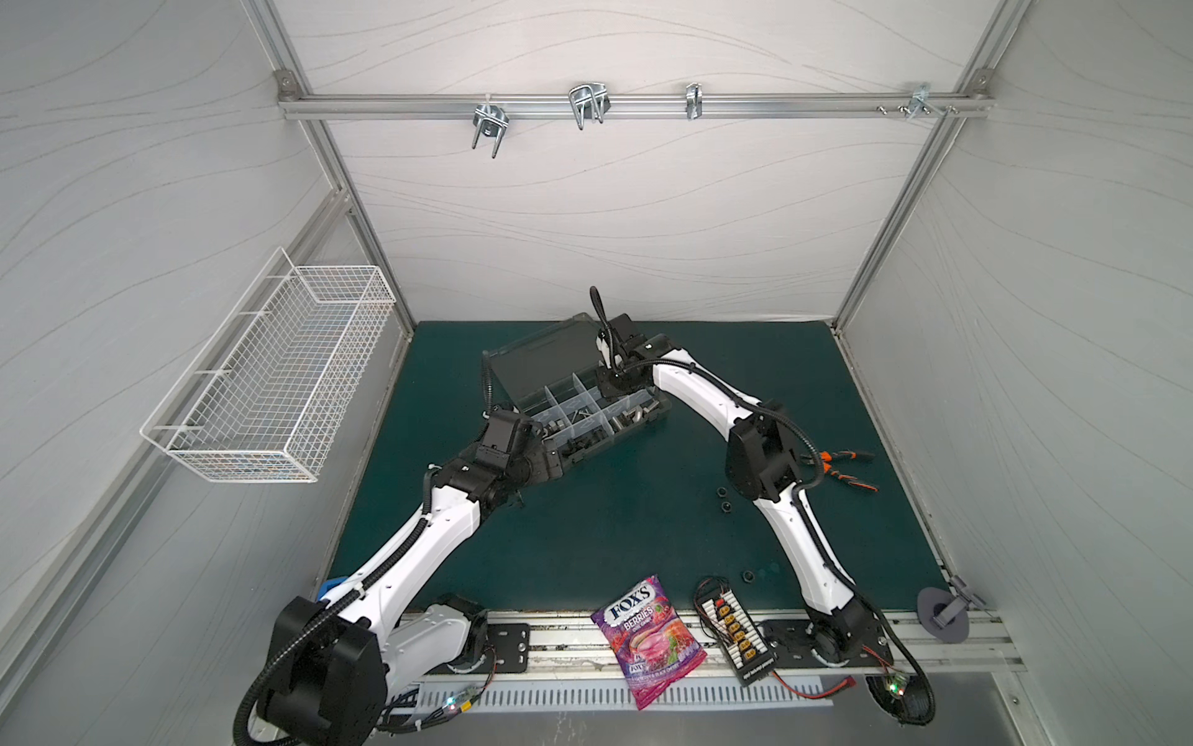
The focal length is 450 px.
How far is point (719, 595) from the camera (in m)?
0.791
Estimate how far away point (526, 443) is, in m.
0.674
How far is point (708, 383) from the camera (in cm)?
69.3
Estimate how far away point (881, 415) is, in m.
1.121
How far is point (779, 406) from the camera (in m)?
0.647
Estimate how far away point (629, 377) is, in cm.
77.0
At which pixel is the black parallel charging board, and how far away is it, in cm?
(716, 607), 77.8 cm
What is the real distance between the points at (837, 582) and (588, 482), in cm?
49.6
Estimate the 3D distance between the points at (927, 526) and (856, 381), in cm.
36.6
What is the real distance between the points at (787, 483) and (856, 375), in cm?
68.0
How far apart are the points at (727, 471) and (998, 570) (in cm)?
55.3
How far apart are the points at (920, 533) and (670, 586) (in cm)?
51.2
